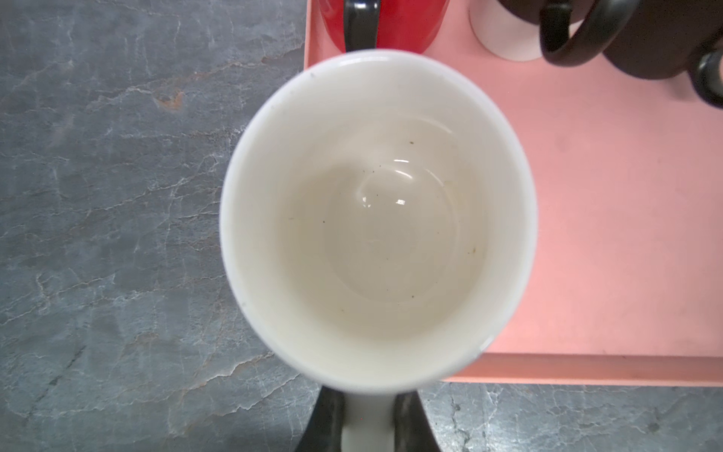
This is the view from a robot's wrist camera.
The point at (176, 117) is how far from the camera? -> I'd estimate 17.5 cm.
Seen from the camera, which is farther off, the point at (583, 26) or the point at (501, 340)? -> That's the point at (501, 340).
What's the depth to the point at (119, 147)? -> Close to 17.3 cm.
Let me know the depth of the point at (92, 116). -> Its depth is about 17.6 cm.
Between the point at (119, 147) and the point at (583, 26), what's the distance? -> Estimated: 27.1 cm.
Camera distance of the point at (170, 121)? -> Around 17.5 cm.
